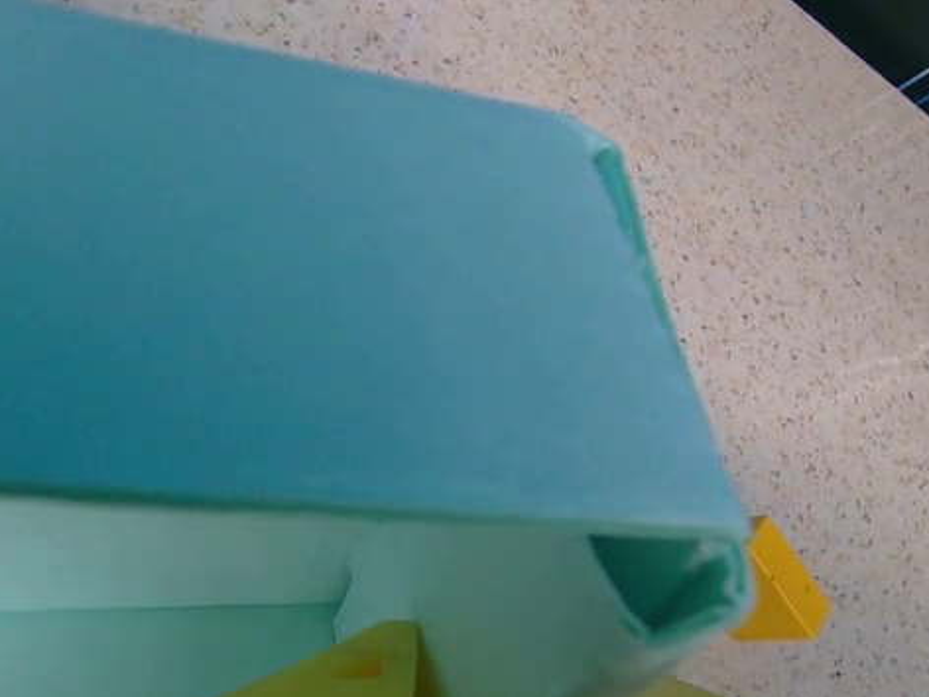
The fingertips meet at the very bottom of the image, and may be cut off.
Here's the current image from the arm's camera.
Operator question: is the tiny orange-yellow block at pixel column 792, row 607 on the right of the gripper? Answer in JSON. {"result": true}
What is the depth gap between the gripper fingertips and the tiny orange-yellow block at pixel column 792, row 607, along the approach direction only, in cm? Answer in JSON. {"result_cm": 11.4}
